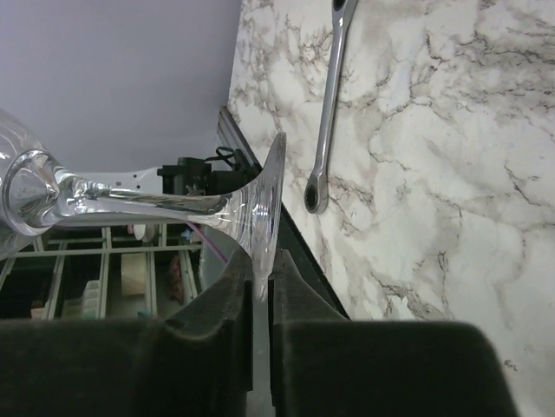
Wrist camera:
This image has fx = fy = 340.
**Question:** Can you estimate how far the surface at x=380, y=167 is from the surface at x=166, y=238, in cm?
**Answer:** About 260.6 centimetres.

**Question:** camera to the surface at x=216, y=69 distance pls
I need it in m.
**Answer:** About 0.752 metres.

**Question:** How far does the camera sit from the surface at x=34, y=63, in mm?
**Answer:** About 640 millimetres.

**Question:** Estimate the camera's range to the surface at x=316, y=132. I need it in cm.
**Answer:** About 39.0 centimetres.

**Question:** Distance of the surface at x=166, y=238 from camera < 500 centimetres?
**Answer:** Yes.

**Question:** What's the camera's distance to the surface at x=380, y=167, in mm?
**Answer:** About 288 millimetres.

